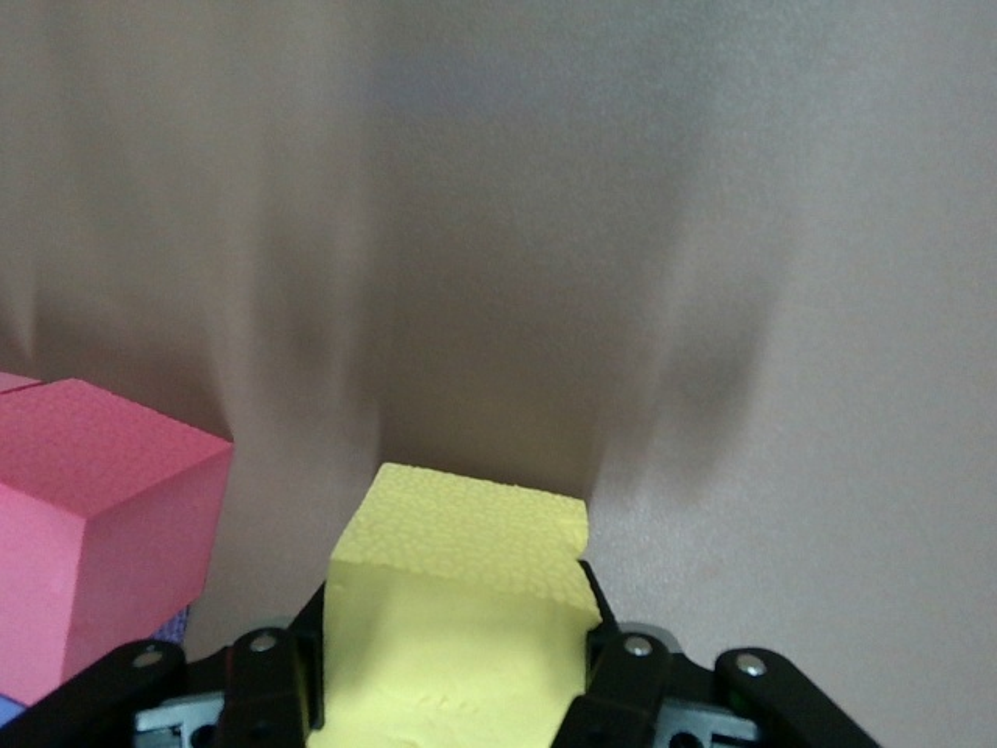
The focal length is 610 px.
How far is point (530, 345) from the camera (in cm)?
17.1
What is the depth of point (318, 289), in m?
0.18
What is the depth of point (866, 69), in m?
0.14
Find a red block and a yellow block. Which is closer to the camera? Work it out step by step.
Red block: at (112, 486), depth ≈ 15.3 cm
Yellow block: at (461, 611), depth ≈ 12.2 cm
Depths: 12.2 < 15.3
Closer to the camera: yellow block
